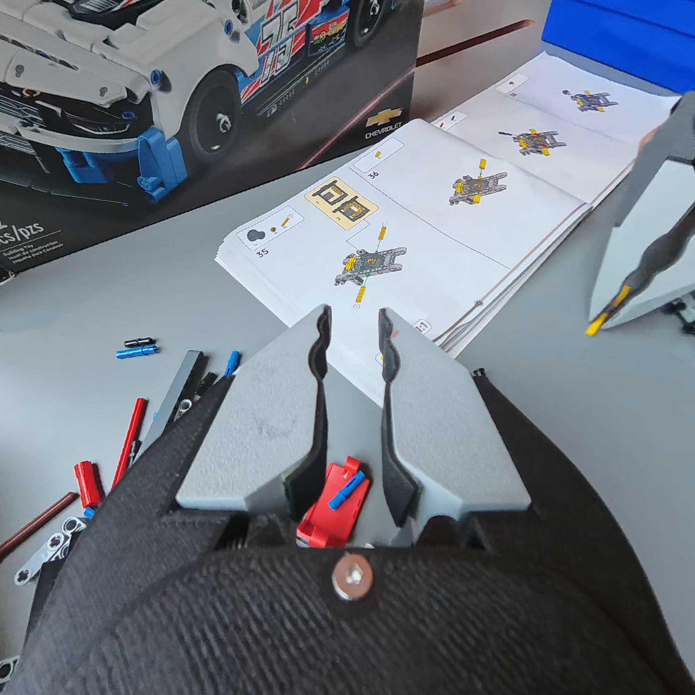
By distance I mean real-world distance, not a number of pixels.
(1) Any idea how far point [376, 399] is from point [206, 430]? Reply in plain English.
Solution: The vector from point [376, 399] to point [206, 430] has a length of 139 mm.
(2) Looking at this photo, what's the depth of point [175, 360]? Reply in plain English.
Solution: Point [175, 360] has a depth from the camera of 226 mm.
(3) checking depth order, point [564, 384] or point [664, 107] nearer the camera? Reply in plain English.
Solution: In the comparison between point [564, 384] and point [664, 107], the closer to the camera is point [564, 384].
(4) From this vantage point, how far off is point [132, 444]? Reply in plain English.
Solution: The camera's distance to point [132, 444] comes out to 195 mm.
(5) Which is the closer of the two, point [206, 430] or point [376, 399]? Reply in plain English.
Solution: Looking at point [206, 430] and point [376, 399], what sits nearer the lens is point [206, 430].
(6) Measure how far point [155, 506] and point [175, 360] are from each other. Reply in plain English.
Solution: The estimated distance from point [175, 360] to point [155, 506] is 181 mm.
